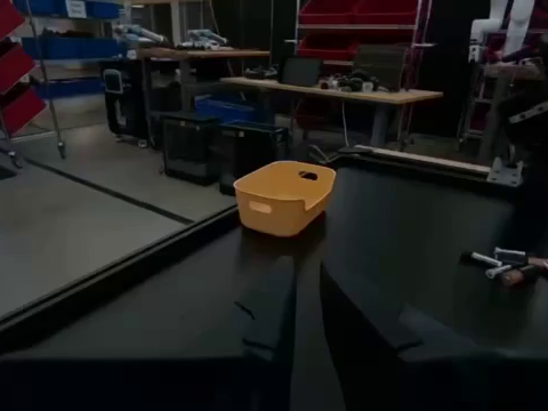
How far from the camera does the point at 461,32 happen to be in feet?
10.80

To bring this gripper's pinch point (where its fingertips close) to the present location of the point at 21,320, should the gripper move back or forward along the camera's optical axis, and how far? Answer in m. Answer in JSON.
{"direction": "forward", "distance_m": 0.207}

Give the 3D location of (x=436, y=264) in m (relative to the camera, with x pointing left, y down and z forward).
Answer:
(-0.194, 0.070, 0.441)

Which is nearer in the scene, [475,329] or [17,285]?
[475,329]

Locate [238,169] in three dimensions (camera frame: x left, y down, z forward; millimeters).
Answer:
(270, -269, 2781)

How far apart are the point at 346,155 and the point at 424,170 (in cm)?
16.4

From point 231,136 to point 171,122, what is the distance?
2.046 feet

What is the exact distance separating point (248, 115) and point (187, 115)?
0.53m

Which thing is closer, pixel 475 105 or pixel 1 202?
pixel 1 202

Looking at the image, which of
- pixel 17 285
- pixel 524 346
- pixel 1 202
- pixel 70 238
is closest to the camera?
pixel 524 346

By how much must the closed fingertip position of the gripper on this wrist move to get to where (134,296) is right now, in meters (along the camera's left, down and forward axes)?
(0.154, 0.073, 0.269)

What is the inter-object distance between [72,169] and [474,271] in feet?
11.45

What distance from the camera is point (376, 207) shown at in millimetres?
594

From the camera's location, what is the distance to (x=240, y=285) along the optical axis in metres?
0.40

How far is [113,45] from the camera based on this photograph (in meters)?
3.87

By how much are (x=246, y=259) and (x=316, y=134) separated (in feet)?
12.71

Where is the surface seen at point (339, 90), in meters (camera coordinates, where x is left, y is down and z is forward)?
(-0.496, -0.868, 2.806)

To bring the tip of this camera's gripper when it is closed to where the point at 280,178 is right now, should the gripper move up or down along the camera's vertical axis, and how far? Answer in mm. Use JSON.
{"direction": "up", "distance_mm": 63}

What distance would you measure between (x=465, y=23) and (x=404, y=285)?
12.054 ft

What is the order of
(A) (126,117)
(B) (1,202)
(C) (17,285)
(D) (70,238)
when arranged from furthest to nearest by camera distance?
(A) (126,117) → (B) (1,202) → (D) (70,238) → (C) (17,285)

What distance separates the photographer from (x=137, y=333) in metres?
0.33

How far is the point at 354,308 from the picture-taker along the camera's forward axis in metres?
0.07

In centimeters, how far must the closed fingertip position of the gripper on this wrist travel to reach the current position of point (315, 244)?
37.6

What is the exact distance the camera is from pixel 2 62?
3.05m

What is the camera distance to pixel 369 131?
11.127 feet

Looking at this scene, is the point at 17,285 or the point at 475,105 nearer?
the point at 17,285

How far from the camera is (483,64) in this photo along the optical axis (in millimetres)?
2580
